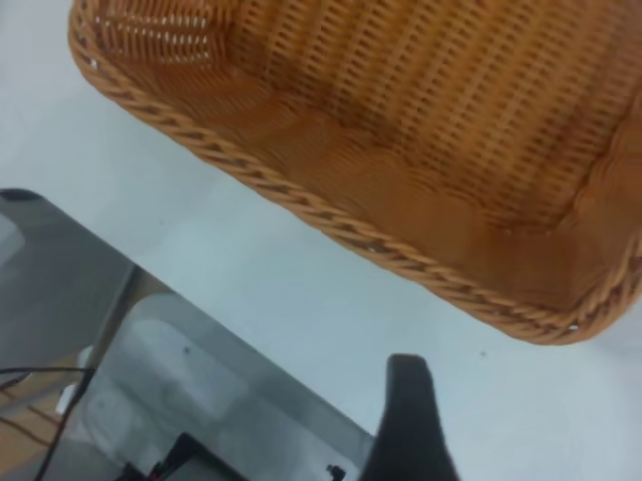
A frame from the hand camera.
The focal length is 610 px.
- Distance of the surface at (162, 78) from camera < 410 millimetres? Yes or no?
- Yes.
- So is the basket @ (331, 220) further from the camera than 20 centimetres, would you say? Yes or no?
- Yes.
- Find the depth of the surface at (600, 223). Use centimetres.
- About 28.4 centimetres from the camera.
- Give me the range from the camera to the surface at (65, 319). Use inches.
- Somewhere near 48.6 inches.
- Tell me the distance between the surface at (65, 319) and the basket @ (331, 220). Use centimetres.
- My estimate is 108.8 centimetres.
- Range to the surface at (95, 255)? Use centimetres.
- It's 119.1 centimetres away.
